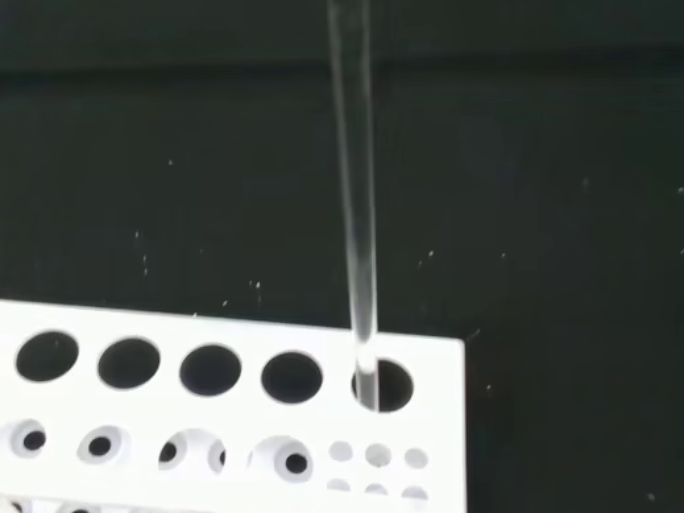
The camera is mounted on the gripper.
Question: The surface at (x=291, y=331) or the surface at (x=543, y=306), which one's closer?
Answer: the surface at (x=291, y=331)

Question: how far is the surface at (x=291, y=331) from the surface at (x=119, y=224) in real life
Answer: 176 mm

Question: Of the surface at (x=182, y=48) and the surface at (x=301, y=383), which one is farther from the camera?
Answer: the surface at (x=182, y=48)

Question: Compute the norm of the vector from the surface at (x=203, y=272) to the surface at (x=182, y=48).
Answer: 176 mm

Question: Estimate the camera's range to the surface at (x=85, y=210).
Answer: 432 mm

